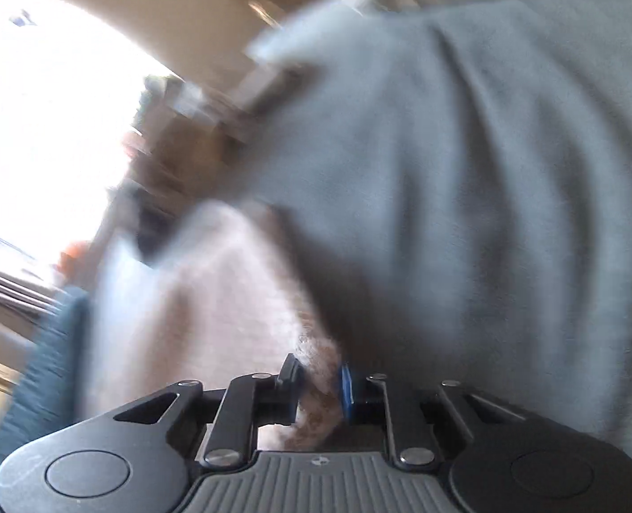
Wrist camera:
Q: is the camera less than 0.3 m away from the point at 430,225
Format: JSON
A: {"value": true}
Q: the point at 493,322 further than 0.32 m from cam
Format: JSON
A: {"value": false}
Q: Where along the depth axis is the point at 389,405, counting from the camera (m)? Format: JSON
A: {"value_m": 0.074}
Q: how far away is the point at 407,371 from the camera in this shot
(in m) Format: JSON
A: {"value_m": 0.164}
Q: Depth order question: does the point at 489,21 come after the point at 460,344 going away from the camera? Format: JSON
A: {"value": true}
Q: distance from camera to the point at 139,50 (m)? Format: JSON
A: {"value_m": 1.419}
